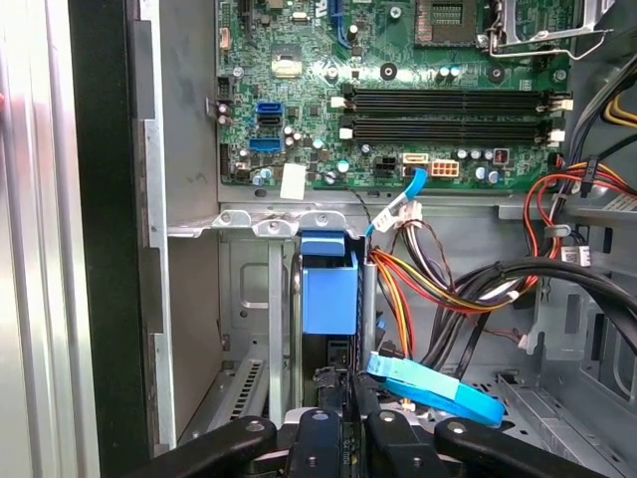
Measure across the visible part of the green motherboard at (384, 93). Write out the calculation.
True size ≈ 23.8 cm
Endpoints: (217, 92), (566, 95)
Apparent size = √((566 - 217)² + (95 - 92)²) = 349 px
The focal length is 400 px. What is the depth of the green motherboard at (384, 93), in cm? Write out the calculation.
Distance = focal length × true size / apparent size = 400 × 23.8 / 349 = 27.3 cm
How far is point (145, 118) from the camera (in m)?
0.135
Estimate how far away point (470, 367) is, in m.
0.316
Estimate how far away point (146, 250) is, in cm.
14.0
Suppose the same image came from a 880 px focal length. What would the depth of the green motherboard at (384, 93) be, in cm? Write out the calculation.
Distance = focal length × true size / apparent size = 880 × 23.8 / 349 = 60.0 cm
